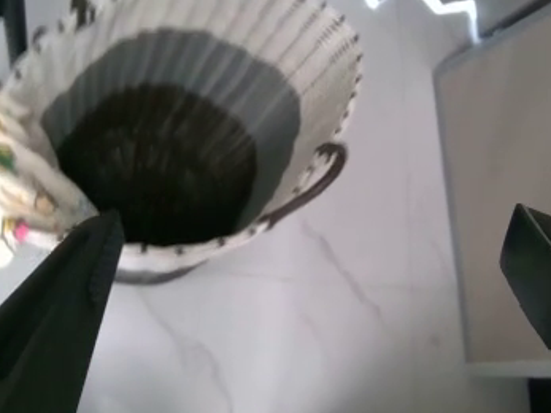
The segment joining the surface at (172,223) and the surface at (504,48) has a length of eighty-eight centimetres.
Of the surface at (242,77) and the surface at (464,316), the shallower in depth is the surface at (242,77).
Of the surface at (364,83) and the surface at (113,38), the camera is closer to the surface at (113,38).
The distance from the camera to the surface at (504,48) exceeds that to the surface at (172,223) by twenty-five centimetres.
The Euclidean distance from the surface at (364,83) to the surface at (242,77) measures fifty-three centimetres.
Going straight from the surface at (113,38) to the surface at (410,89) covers eighty-nine centimetres.
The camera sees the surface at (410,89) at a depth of one hundred thirty-seven centimetres.
